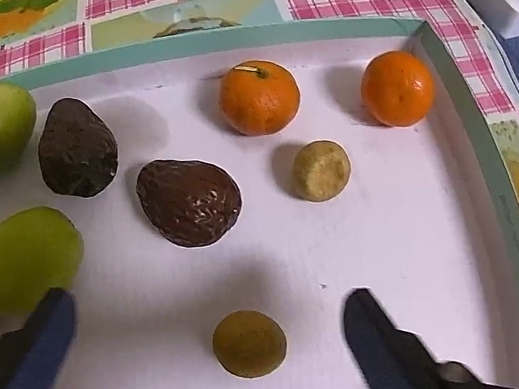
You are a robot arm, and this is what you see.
Prompt: Determine whether the small tan-green round fruit at (322, 163) is narrower than 4.2 cm. Write 1 for yes and 0 for no.
Response: 1

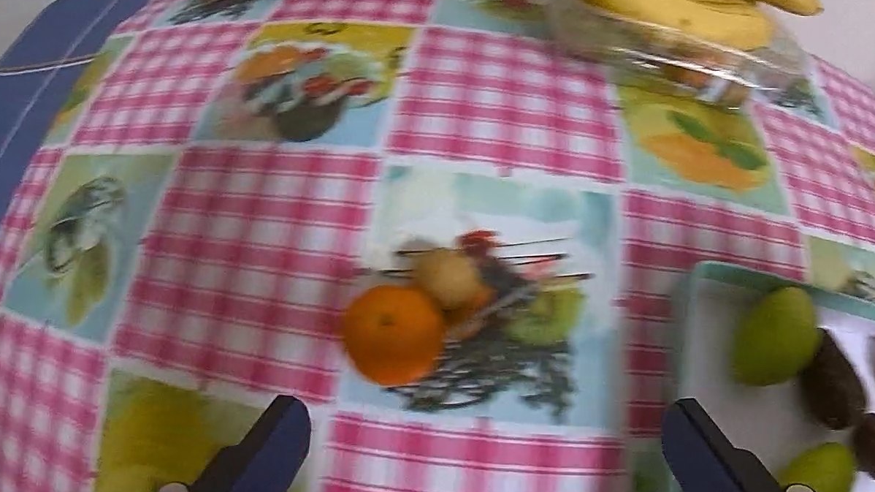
Prompt: Determine whether the orange at (394, 331) is narrower than 1.6 cm. Write 1 for yes and 0 for no.
Response: 0

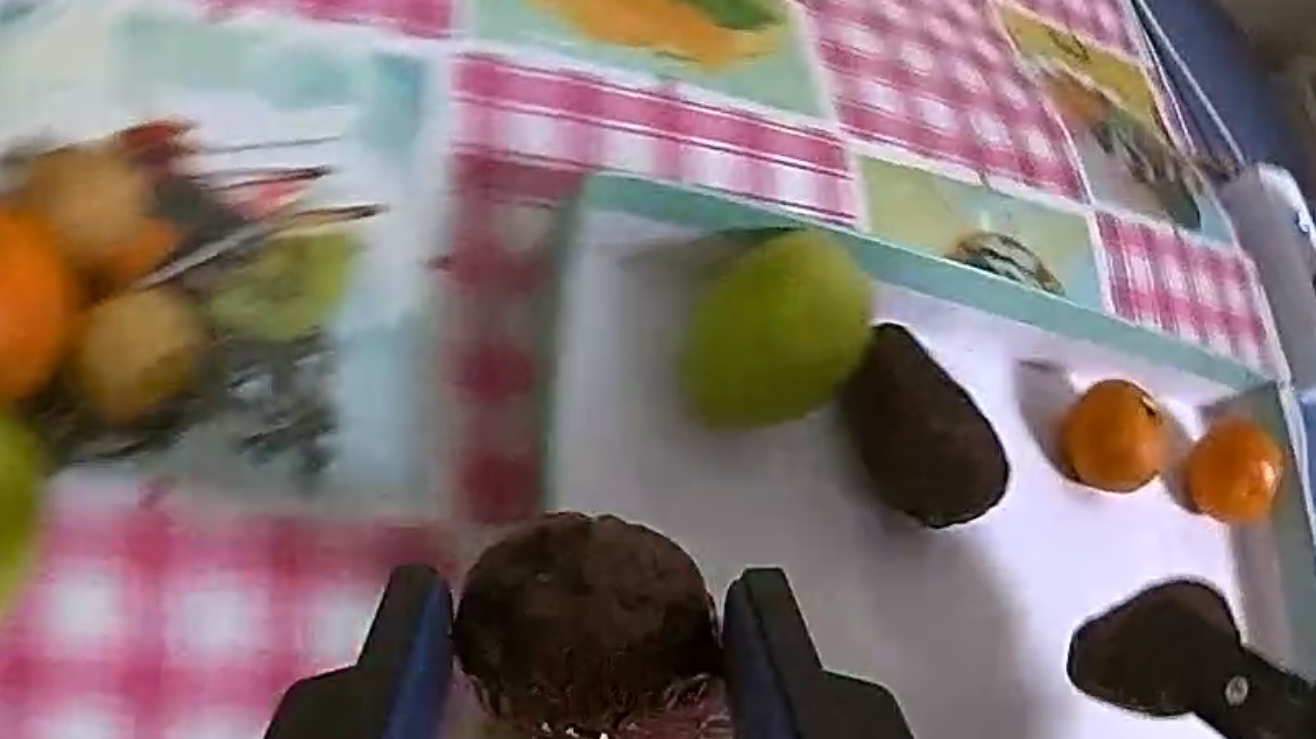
Prompt: Determine whether the yellow-green fruit at (782, 322) is narrower than 3 cm. Write 1 for yes and 0 for no.
Response: 0

